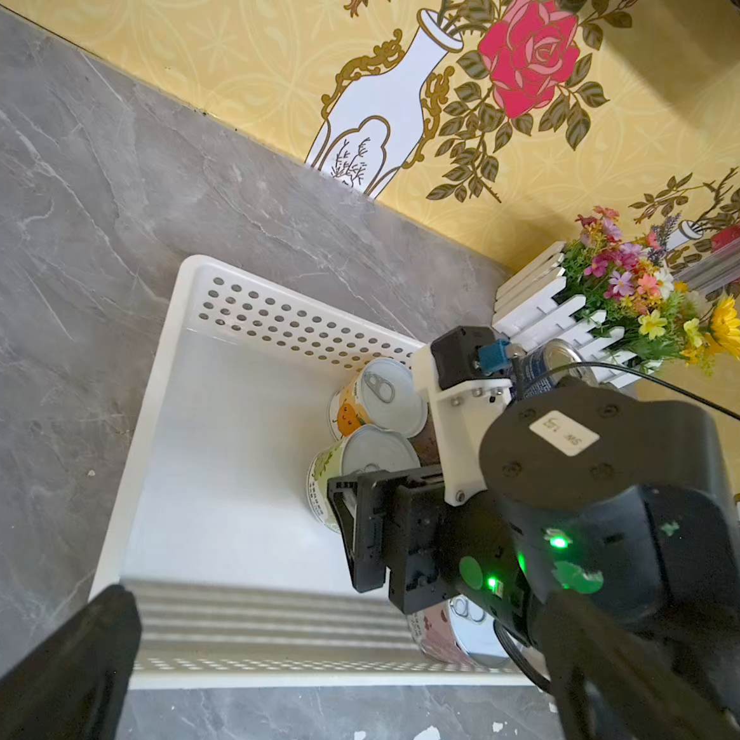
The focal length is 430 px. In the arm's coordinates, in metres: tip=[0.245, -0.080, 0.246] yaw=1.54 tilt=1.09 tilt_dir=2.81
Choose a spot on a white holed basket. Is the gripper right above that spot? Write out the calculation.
White holed basket: pixel (141, 462)
Spot straight below the gripper: (150, 632)
Error right in the picture: about -0.034 m
Error up in the picture: about 0.078 m
Picture right, in the arm's axes = (cos(yaw), sin(yaw)) = (cos(1.54), sin(1.54)) = (0.031, 1.000)
Picture up, in the arm's axes = (-sin(yaw), cos(yaw)) = (-1.000, 0.031)
Move = error right * picture right + error up * picture up = -0.034 * (0.031, 1.000) + 0.078 * (-1.000, 0.031) = (-0.079, -0.032) m
Goal = tip + move = (0.245, -0.080) + (-0.079, -0.032) = (0.166, -0.112) m
Length of the move = sqrt((-0.079)^2 + (-0.032)^2) = 0.085 m
Lined up (within 0.02 m)? 0.085 >= 0.02, so no
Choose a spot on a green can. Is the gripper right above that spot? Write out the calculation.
Green can: pixel (352, 455)
Spot straight below the gripper: (150, 632)
Error right in the picture: about 0.119 m
Error up in the picture: about 0.113 m
Picture right, in the arm's axes = (cos(yaw), sin(yaw)) = (cos(1.54), sin(1.54)) = (0.031, 1.000)
Picture up, in the arm's axes = (-sin(yaw), cos(yaw)) = (-1.000, 0.031)
Move = error right * picture right + error up * picture up = 0.119 * (0.031, 1.000) + 0.113 * (-1.000, 0.031) = (-0.109, 0.123) m
Goal = tip + move = (0.245, -0.080) + (-0.109, 0.123) = (0.136, 0.043) m
Length of the move = sqrt((-0.109)^2 + 0.123^2) = 0.164 m
Lined up (within 0.02 m)? 0.164 >= 0.02, so no
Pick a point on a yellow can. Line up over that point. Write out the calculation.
Yellow can: pixel (379, 396)
Spot straight below the gripper: (150, 632)
Error right in the picture: about 0.152 m
Error up in the picture: about 0.173 m
Picture right, in the arm's axes = (cos(yaw), sin(yaw)) = (cos(1.54), sin(1.54)) = (0.031, 1.000)
Picture up, in the arm's axes = (-sin(yaw), cos(yaw)) = (-1.000, 0.031)
Move = error right * picture right + error up * picture up = 0.152 * (0.031, 1.000) + 0.173 * (-1.000, 0.031) = (-0.168, 0.157) m
Goal = tip + move = (0.245, -0.080) + (-0.168, 0.157) = (0.077, 0.077) m
Length of the move = sqrt((-0.168)^2 + 0.157^2) = 0.230 m
Lined up before moving (within 0.02 m)? 0.230 >= 0.02, so no
